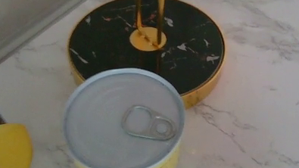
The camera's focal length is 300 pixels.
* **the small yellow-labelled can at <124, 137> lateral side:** left
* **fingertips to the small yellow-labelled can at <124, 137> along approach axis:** 6 centimetres
